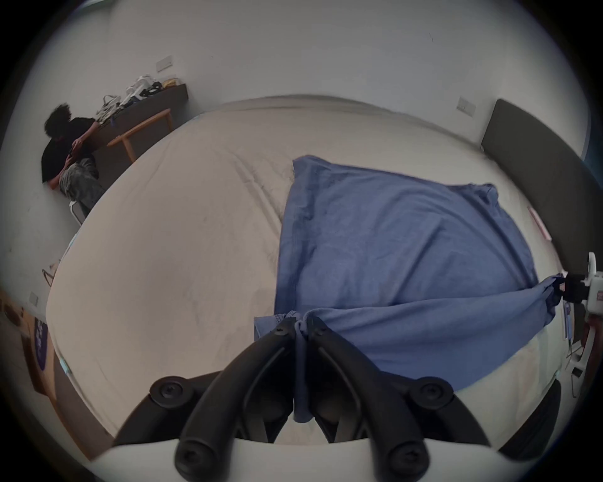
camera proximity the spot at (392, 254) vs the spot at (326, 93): spot at (392, 254)
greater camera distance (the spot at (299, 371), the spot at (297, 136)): spot at (297, 136)
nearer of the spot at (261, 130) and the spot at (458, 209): spot at (458, 209)
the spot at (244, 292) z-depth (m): 0.194
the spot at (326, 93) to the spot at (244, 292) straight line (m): 1.197
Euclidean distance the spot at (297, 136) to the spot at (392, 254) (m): 0.416
